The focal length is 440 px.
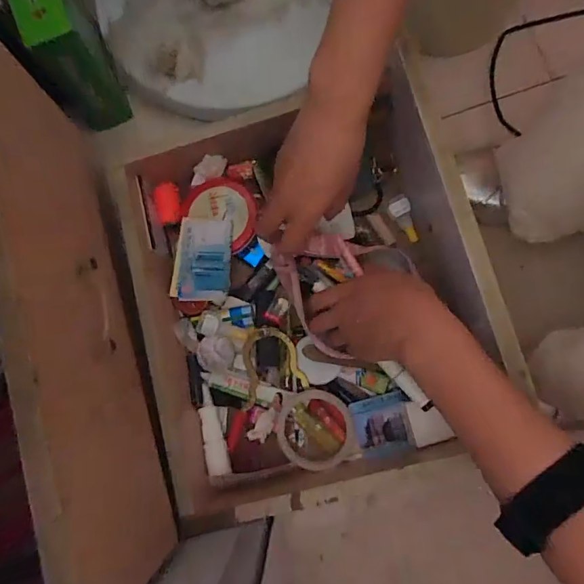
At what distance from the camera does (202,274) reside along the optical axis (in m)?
0.458

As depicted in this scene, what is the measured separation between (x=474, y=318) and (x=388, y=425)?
0.133 metres

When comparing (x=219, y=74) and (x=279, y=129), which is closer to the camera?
(x=279, y=129)

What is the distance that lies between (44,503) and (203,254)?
0.925 ft

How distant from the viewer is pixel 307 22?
50.6cm

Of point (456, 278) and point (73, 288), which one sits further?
point (456, 278)

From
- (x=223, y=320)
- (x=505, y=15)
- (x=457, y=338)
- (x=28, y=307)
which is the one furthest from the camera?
(x=505, y=15)

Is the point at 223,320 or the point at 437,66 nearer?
the point at 223,320

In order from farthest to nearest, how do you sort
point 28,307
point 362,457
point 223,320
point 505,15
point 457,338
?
point 505,15 > point 223,320 > point 362,457 > point 457,338 > point 28,307

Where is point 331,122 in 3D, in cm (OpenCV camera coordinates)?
(2.9, -12.3, 31.7)

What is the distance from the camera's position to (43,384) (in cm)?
24.3

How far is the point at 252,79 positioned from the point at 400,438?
42.9 centimetres

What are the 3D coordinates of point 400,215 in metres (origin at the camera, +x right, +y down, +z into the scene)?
(0.115, -0.081, 0.461)

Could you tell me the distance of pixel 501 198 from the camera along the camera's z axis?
470 millimetres

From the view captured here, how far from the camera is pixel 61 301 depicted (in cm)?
28.4

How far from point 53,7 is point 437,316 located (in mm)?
443

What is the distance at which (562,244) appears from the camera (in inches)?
18.96

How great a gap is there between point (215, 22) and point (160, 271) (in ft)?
0.948

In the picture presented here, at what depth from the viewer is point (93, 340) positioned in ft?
0.966

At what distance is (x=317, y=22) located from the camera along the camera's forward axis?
50.7 centimetres

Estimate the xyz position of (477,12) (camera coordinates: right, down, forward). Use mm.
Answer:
(220, -331, 516)

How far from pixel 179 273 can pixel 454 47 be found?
0.434 metres

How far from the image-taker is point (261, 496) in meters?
0.381
